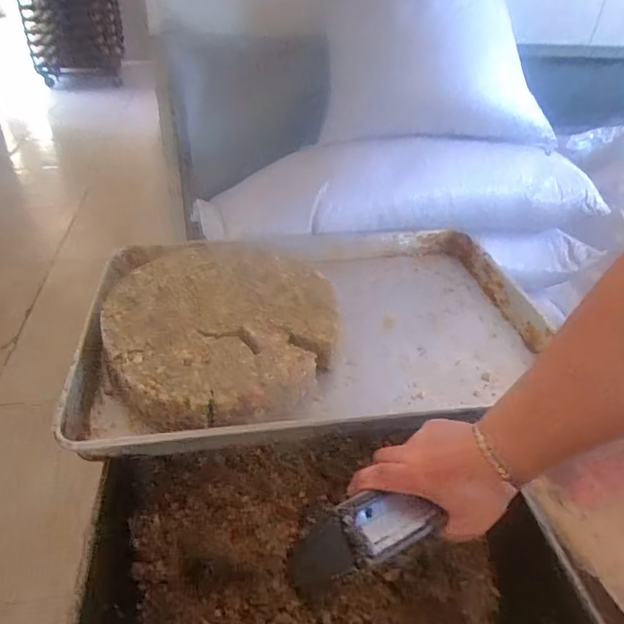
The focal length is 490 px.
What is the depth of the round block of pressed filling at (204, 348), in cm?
65.1
